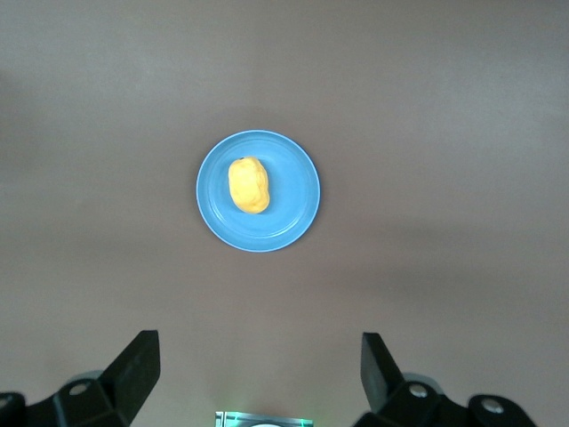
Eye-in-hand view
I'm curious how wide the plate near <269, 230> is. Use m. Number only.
0.199

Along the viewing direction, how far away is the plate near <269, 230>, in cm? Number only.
58.3

